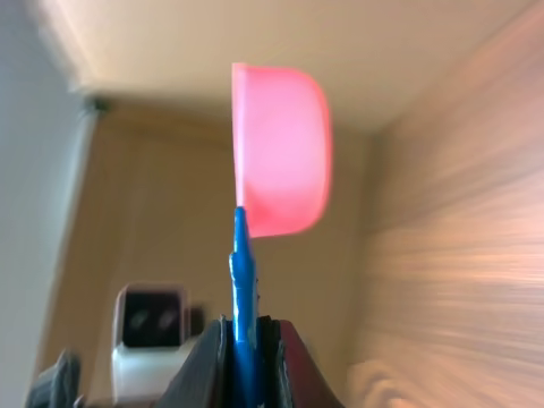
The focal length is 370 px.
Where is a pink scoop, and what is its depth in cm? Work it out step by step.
Pixel: (282, 132)
Edge pixels: (280, 68), (285, 233)
Size in pixels = sqrt((285 - 280)**2 + (233 - 68)**2) = 165 px
Real size ~ 6.5 cm
Depth = focal length * real size / size in pixels = 370 * 6.5 / 165 = 14.6 cm
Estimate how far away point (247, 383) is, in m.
0.072
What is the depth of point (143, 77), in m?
0.864
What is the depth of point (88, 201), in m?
0.906
